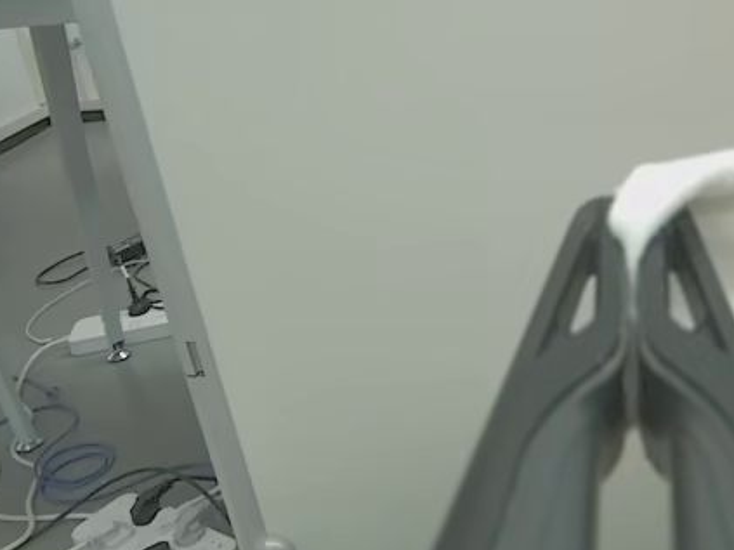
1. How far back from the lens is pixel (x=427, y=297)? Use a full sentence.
The depth of pixel (x=427, y=297) is 26.5 inches.
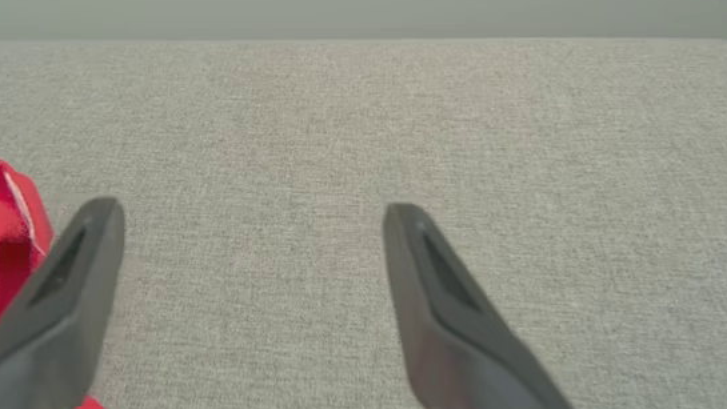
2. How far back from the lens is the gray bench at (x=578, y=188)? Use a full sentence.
The depth of the gray bench at (x=578, y=188) is 12.4 inches.
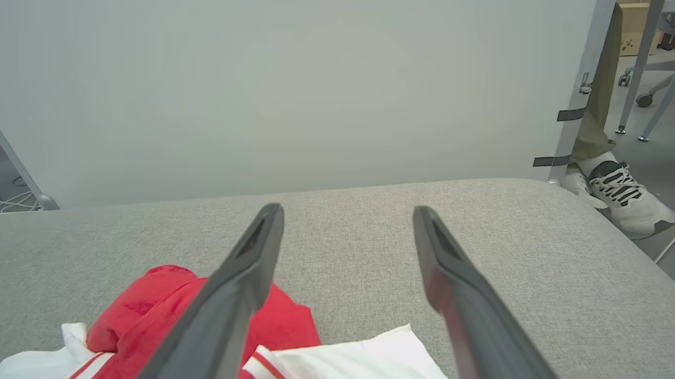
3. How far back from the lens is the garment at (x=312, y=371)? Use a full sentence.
The depth of the garment at (x=312, y=371) is 8.1 inches.
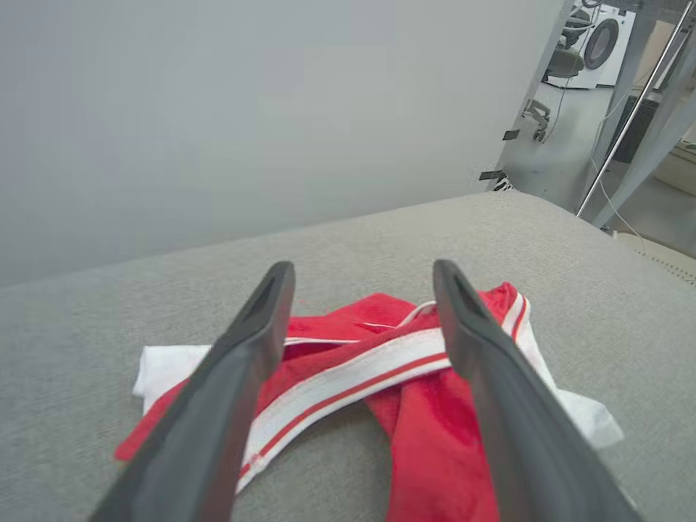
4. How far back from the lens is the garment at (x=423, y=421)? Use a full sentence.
The depth of the garment at (x=423, y=421) is 7.6 inches.
